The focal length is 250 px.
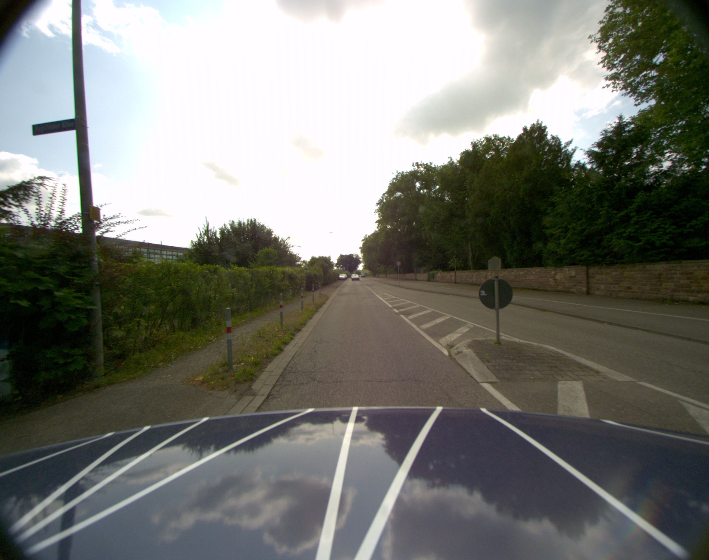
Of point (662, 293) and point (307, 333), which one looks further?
point (662, 293)

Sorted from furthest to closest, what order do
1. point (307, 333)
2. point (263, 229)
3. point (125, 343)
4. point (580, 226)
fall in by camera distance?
point (263, 229)
point (580, 226)
point (307, 333)
point (125, 343)

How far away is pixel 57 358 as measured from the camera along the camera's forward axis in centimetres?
313

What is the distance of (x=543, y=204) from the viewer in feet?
51.7

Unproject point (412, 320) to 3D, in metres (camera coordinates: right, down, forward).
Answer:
(1.85, 1.24, 8.14)

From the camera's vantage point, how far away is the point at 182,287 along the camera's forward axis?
5993 mm

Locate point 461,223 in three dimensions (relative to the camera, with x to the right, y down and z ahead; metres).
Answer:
(10.54, -5.89, 24.85)

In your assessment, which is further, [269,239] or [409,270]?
[409,270]

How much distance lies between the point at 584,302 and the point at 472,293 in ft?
21.5

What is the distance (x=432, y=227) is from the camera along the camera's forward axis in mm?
26253

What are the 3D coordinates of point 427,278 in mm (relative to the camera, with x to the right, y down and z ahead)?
(11242, -680, 39235)

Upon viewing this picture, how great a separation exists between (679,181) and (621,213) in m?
2.64

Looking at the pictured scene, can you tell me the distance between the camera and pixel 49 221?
3.04m

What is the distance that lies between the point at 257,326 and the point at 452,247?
41.5 metres

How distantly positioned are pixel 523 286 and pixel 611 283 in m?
5.91

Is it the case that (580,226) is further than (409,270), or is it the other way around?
(409,270)

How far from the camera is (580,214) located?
12.7 metres

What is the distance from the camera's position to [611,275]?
475 inches

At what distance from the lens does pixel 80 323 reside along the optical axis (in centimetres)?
338

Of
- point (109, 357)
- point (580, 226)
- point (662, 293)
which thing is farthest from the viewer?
point (580, 226)

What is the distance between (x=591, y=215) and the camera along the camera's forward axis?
40.6 ft

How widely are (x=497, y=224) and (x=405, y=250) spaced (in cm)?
2732

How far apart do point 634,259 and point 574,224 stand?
3.92 metres
